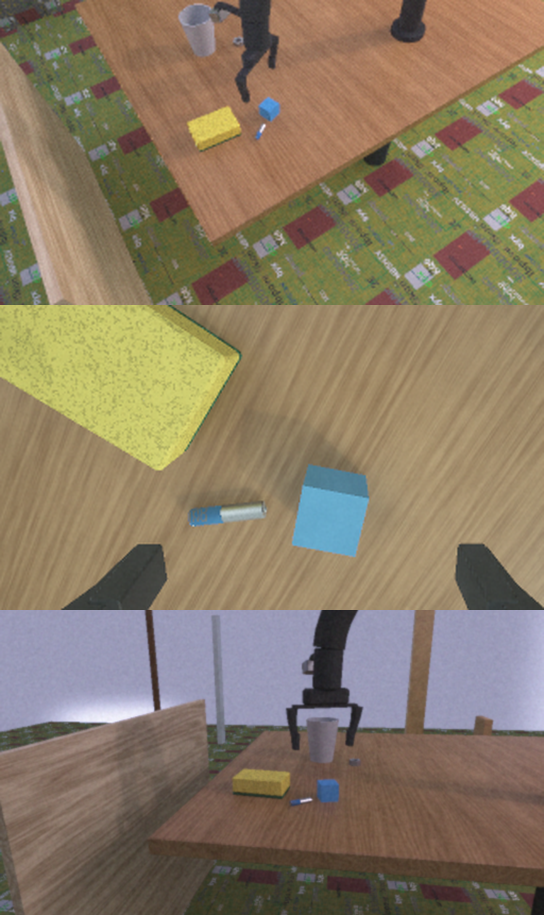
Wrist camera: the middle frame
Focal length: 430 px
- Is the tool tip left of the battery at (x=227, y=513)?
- No.
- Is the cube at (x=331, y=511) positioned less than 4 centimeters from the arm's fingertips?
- No.
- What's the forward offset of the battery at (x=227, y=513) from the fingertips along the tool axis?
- About 90 millimeters.
